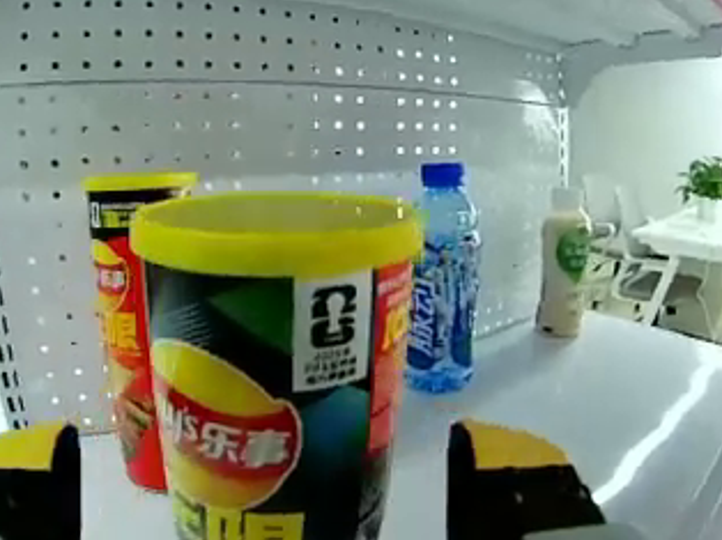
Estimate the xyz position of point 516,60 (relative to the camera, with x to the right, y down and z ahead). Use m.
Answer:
(0.207, -0.252, 0.553)

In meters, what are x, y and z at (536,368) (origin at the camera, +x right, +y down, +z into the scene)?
(0.188, 0.107, 0.484)

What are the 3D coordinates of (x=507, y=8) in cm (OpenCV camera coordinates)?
(15.5, -24.5, 41.0)

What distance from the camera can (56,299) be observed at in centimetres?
32.1

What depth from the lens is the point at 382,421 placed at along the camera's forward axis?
0.360 ft

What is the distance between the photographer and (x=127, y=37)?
30.6 centimetres

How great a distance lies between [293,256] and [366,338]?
0.024m

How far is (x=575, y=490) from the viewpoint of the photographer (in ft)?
0.255

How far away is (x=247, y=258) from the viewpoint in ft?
0.277

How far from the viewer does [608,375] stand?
0.456 metres

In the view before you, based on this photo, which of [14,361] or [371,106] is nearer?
[14,361]

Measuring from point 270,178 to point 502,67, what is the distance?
0.334m

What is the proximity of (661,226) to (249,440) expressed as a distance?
2.608m

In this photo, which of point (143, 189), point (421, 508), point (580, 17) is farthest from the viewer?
point (580, 17)

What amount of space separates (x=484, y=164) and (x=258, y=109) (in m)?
0.286

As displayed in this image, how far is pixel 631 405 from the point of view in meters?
0.395

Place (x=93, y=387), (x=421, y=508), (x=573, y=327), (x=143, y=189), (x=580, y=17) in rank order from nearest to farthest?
1. (x=143, y=189)
2. (x=421, y=508)
3. (x=93, y=387)
4. (x=580, y=17)
5. (x=573, y=327)

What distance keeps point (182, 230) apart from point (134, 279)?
7.08 inches

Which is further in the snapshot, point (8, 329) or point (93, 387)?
point (93, 387)

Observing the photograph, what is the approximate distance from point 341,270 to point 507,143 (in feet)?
1.755

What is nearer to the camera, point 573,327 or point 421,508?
point 421,508

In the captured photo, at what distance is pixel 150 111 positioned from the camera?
0.331 m

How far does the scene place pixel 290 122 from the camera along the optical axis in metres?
0.402
